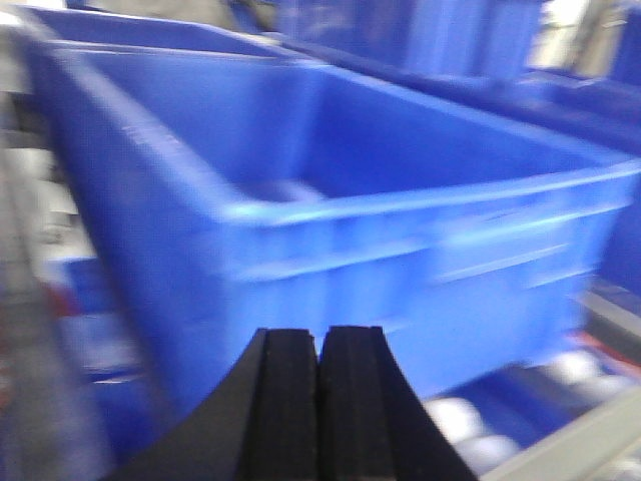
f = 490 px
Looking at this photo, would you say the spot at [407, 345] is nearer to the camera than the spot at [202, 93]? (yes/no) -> Yes.
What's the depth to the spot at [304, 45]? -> Approximately 802 millimetres.
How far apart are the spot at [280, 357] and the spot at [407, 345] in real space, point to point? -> Approximately 237 millimetres.
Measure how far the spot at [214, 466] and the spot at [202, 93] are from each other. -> Approximately 602 millimetres.
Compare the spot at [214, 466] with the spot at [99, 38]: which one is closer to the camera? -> The spot at [214, 466].
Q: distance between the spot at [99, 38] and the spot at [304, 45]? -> Approximately 339 millimetres.
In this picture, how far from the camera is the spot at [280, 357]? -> Approximately 100 millimetres.
